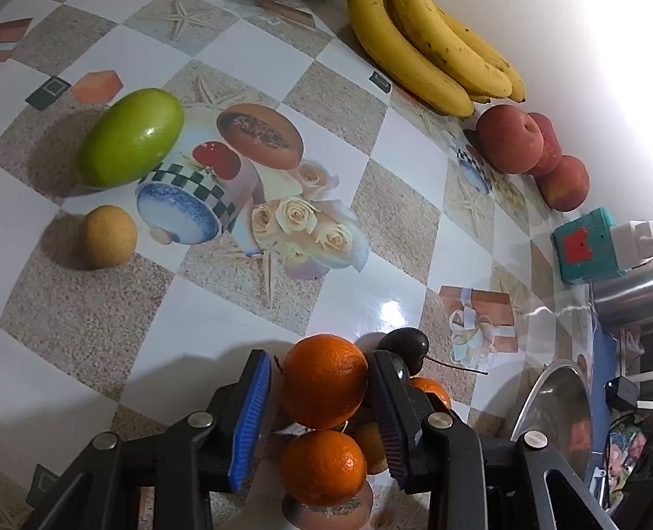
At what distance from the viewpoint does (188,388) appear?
0.119 m

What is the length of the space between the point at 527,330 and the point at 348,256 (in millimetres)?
193

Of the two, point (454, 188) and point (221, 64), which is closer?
point (221, 64)

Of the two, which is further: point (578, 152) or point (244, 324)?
point (578, 152)

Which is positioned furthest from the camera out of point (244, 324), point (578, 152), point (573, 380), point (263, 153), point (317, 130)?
point (578, 152)

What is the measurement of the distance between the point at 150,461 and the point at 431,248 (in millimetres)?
195

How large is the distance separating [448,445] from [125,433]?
0.388 feet

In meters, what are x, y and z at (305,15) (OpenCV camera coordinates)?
(-0.017, -0.226, 0.231)

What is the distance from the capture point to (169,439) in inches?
2.53

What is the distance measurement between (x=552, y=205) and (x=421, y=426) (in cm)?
41.0

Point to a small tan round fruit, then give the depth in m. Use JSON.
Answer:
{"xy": [109, 236], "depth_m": 0.101}

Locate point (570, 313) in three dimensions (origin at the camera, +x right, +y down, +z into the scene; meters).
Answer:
(0.301, 0.057, 0.316)

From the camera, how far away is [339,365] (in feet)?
0.377

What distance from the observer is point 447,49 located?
8.67 inches

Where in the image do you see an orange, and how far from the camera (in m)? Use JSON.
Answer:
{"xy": [324, 379], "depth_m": 0.113}

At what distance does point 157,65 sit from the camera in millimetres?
149

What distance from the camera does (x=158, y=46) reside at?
0.495ft

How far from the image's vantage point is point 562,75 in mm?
286

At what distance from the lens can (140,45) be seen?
0.145m
